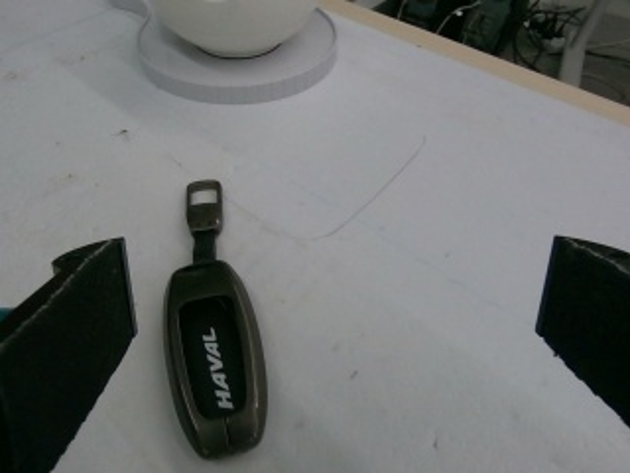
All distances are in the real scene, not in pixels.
distance from the point at (x=569, y=448) to the point at (x=394, y=119)? Roughly is fine. Tell me briefly.

About 0.22 m apart.

Find a key fob. Give the pixel, then the depth in m.

(x=215, y=361), 0.17 m

